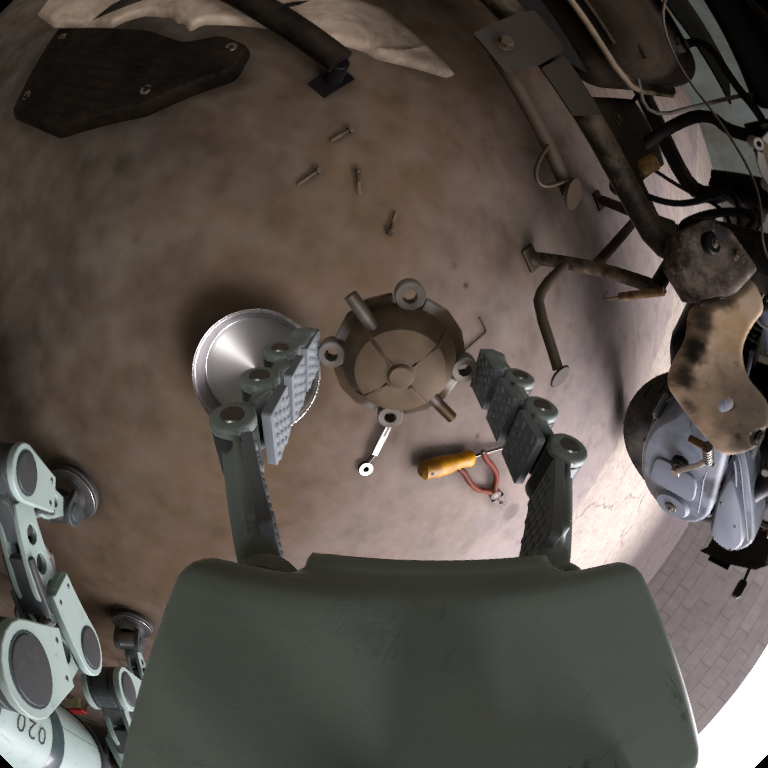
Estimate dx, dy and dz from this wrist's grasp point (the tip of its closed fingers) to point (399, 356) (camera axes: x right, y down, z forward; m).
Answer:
(-0.001, -0.006, -0.010)

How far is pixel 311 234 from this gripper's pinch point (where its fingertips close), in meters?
0.291

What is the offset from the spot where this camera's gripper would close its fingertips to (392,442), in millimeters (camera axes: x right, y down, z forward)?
(6, 95, 334)

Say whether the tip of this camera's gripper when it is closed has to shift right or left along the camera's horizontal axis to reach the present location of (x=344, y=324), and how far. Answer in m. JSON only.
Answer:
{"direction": "left", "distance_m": 0.026}

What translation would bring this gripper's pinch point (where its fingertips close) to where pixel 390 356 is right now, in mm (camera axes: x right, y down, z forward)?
(-5, -6, -10)

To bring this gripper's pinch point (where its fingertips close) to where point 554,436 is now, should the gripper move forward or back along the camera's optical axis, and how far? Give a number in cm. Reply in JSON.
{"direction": "back", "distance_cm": 5.2}

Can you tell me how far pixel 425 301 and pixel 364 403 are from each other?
63mm

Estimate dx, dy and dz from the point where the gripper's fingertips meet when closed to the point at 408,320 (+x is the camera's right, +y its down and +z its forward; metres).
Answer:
(0.003, -0.022, -0.010)

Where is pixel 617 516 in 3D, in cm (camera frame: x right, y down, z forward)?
(97.3, 55.2, 101.5)

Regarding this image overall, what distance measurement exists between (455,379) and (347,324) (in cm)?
6.0

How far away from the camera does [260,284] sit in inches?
13.97

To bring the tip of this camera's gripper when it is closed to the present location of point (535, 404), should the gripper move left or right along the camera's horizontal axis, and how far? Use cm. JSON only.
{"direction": "right", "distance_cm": 5.0}

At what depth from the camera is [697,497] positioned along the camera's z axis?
40.1cm

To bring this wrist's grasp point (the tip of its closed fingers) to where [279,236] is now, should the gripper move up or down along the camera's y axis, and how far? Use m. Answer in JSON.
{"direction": "up", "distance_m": 0.172}

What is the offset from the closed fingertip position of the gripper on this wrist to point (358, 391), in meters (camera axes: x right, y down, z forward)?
(-0.020, 0.010, 0.011)

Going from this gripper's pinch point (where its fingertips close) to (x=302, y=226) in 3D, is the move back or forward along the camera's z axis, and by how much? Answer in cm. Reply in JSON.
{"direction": "forward", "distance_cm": 20.3}

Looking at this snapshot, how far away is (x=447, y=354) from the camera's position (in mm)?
147

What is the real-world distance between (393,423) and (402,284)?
0.075 m

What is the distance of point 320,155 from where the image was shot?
331mm

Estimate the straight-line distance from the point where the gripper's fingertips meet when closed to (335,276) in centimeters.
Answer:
27.8
